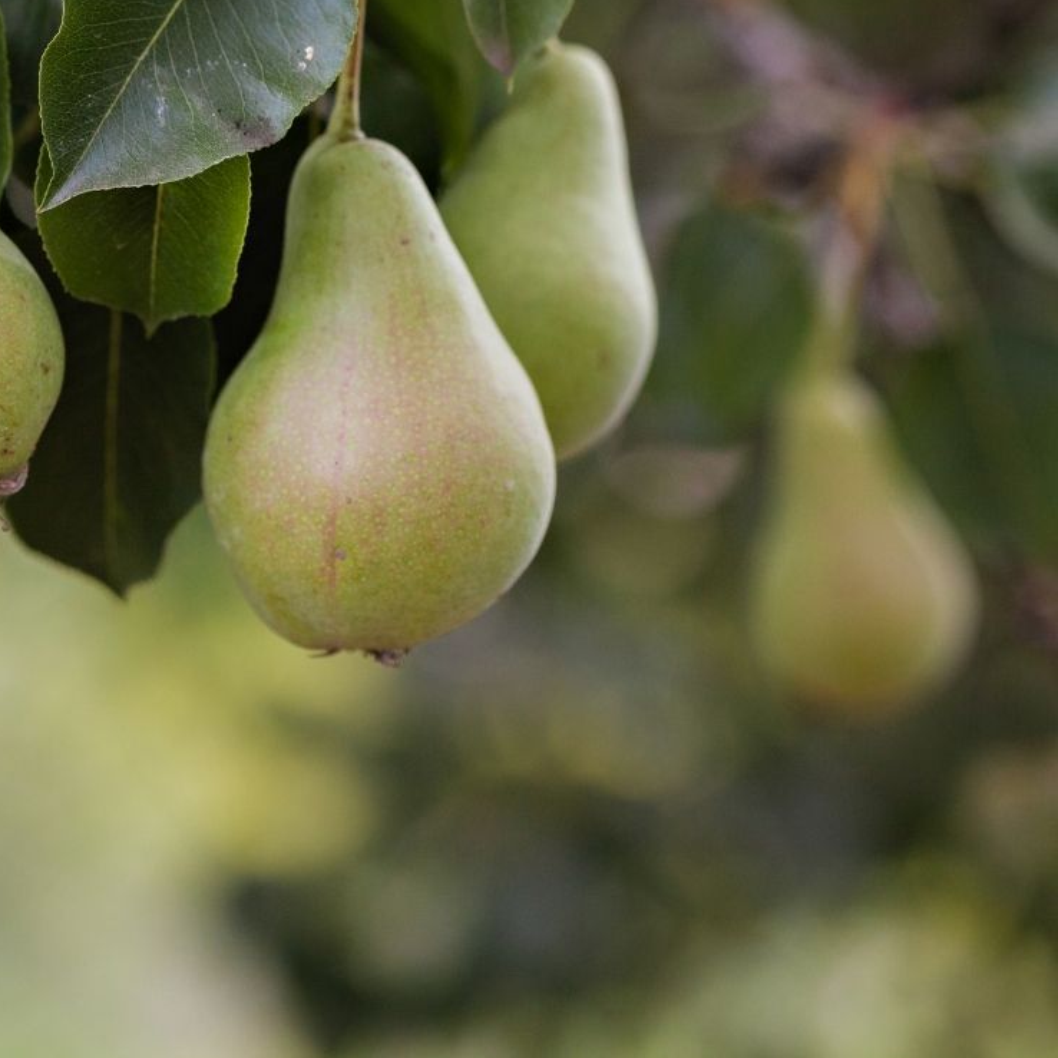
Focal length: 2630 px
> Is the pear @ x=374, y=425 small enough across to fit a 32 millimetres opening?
No.
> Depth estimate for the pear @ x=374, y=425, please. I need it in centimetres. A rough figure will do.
About 47 centimetres.
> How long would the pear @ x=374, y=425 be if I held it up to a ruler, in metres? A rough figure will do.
About 0.09 metres.
